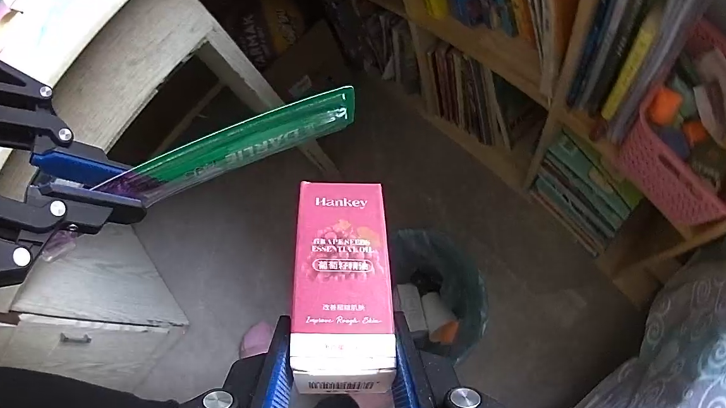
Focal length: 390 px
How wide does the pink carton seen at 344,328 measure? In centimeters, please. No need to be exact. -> The pink carton seen at 344,328 measures 3 cm across.
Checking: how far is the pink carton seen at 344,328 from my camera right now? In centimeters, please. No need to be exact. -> The depth of the pink carton seen at 344,328 is 10 cm.
